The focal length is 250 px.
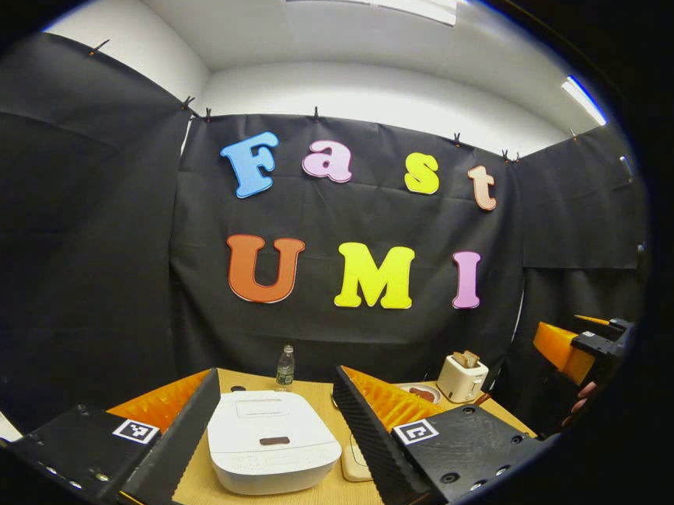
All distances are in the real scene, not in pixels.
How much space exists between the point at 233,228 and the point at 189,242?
192 mm

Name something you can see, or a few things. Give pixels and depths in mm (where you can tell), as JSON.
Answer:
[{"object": "water bottle", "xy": [284, 366]}, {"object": "toaster", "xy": [461, 376], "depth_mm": 667}, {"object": "white rice cooker", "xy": [271, 443]}, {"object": "wooden table", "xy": [326, 504]}]

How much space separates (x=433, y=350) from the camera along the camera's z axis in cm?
95.9

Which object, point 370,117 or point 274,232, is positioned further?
point 370,117

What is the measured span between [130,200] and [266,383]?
0.89 meters

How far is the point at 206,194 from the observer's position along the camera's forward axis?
89.3 cm

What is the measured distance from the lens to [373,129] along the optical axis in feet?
3.44

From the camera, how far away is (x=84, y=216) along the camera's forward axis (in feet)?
1.43

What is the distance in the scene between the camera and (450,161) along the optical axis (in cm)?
103.0

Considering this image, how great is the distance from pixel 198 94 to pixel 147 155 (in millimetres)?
967

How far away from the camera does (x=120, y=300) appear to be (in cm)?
57.4

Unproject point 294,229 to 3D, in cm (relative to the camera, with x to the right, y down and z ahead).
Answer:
(-16.5, -10.2, 95.2)

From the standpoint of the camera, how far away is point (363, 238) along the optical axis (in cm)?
98.8

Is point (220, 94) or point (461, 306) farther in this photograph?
point (220, 94)

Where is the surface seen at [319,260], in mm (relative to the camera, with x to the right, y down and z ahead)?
(-68, 36, 950)

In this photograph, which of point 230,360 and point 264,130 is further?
point 264,130

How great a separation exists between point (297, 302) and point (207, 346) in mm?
425

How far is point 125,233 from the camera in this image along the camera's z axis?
60.4 cm
